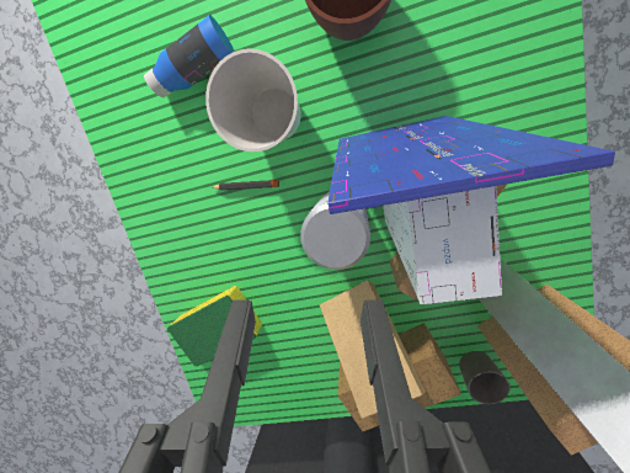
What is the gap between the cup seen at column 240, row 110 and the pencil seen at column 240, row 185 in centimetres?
~4.7 cm
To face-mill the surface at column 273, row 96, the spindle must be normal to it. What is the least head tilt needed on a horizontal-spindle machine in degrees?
~89°
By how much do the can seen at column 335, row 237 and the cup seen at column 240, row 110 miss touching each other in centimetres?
~7.1 cm
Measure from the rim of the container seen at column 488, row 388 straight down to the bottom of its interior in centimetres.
~4.4 cm
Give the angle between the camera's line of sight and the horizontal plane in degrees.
~73°
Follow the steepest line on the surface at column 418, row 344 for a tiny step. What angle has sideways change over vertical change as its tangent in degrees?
~0°
